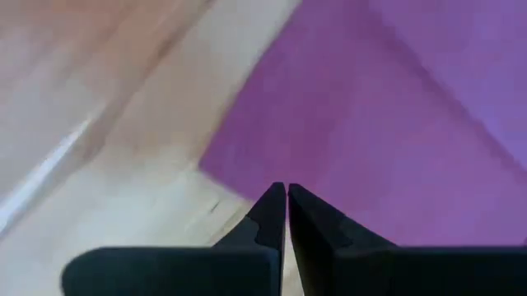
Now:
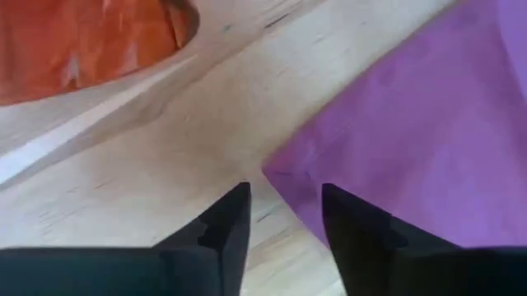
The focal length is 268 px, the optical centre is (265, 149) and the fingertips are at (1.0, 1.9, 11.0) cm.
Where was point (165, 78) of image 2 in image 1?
[96, 117]
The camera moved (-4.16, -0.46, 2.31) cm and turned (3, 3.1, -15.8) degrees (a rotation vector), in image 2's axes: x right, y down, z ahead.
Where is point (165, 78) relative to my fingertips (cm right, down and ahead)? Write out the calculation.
Match in image 1: (96, 117)
Lens distortion: small
Corrected for the turn = (96, 117) rotated by (-3, -3.1, 15.8) degrees = (91, 82)
Disparity in x = 91 - 165 = -74 px
Pixels from centre = 91 - 265 = -174 px
Depth = (focal length * move right - pixels from centre * move ahead) / disparity = (268 * (-4.16) - (-174) * 2.31) / (-74) = (-1114.88 - (-401.94)) / (-74) = -712.94 / (-74) = 9.6 cm
Right of the camera = (x - centre x) * depth / focal length = (165 - 265) * 9.6 / 268 = -3.6 cm
Down from the camera = (y - centre y) * depth / focal length = (78 - 149) * 9.6 / 268 = -2.5 cm
Offset = (right, down, depth) - fingertips = (-3.6, -2.5, 9.6) - (1.0, 1.9, 11.0) = (-4.6, -4.4, -1.4) cm
Would closing now pinch that exact spot? no
